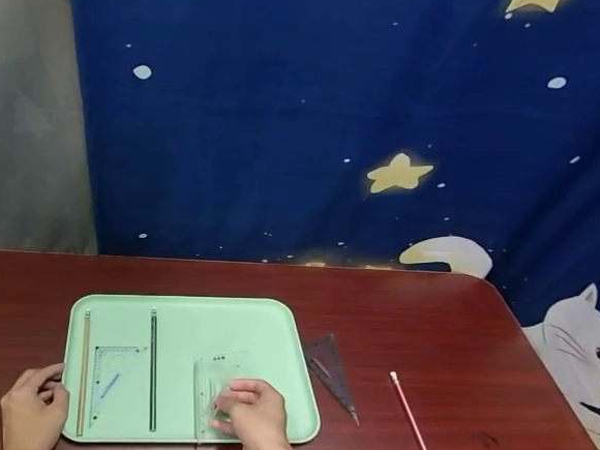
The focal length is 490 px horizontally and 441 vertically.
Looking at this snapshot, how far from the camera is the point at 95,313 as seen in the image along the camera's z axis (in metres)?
0.603

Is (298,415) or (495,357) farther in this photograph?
(495,357)

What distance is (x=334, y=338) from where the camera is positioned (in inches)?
27.23

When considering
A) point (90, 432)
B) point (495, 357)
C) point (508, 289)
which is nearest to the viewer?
point (90, 432)

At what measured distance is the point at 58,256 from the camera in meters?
0.662

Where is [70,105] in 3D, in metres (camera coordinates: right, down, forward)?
(-0.246, -0.147, 0.499)

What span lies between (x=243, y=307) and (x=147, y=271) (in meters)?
0.153

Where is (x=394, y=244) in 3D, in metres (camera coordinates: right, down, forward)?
(0.134, 0.033, 0.791)

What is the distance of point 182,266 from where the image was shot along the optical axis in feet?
2.366

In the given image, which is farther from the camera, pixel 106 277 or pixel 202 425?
pixel 106 277

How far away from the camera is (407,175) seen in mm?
673

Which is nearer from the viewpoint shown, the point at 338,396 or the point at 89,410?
the point at 89,410

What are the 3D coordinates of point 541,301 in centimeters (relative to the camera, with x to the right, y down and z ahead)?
(32.2, 11.9, 78.4)

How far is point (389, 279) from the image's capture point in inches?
32.32

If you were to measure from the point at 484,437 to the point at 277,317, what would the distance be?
28.1 centimetres

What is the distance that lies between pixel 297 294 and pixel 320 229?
0.110 meters

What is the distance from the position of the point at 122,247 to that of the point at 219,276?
0.153 m

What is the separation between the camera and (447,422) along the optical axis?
2.113ft

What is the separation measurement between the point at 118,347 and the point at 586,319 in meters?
0.574

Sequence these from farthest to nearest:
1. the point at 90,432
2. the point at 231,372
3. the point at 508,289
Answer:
the point at 508,289 > the point at 231,372 > the point at 90,432

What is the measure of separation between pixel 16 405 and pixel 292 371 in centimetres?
32.9

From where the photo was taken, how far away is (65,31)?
17.29 inches

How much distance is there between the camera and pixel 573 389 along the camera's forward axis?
713 millimetres
